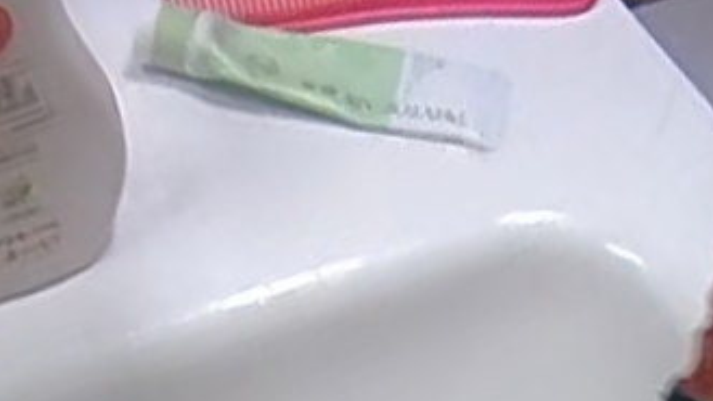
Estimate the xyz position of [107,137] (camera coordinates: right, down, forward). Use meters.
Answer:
(-0.096, -0.024, 0.540)

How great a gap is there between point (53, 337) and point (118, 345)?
1.04 inches

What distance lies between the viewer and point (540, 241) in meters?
0.607

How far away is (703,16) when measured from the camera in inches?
76.20

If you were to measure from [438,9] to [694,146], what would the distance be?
0.136 m

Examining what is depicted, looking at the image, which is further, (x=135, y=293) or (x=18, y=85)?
(x=135, y=293)

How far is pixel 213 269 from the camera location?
58.7 centimetres

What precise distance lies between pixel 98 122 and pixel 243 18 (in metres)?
0.164

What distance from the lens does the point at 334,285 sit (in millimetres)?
593

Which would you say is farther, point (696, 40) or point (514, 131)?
point (696, 40)

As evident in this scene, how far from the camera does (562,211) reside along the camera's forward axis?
615mm

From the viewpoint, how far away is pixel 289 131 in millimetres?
627

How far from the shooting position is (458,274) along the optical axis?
0.598 metres

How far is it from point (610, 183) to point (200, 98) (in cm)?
18.5

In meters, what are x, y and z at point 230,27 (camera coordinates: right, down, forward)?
(-0.058, -0.079, 0.649)

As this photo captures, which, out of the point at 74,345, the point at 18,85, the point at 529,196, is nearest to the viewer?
the point at 18,85

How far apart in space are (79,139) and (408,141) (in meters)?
0.161

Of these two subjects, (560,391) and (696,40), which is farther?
(696,40)

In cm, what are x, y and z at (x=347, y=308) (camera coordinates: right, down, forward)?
(-0.4, 4.5, 58.7)

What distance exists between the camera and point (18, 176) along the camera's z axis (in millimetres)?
519

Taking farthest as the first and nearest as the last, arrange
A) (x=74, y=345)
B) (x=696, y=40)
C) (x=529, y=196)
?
(x=696, y=40)
(x=529, y=196)
(x=74, y=345)

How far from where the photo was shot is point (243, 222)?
602 millimetres

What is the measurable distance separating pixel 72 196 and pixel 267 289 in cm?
9.3
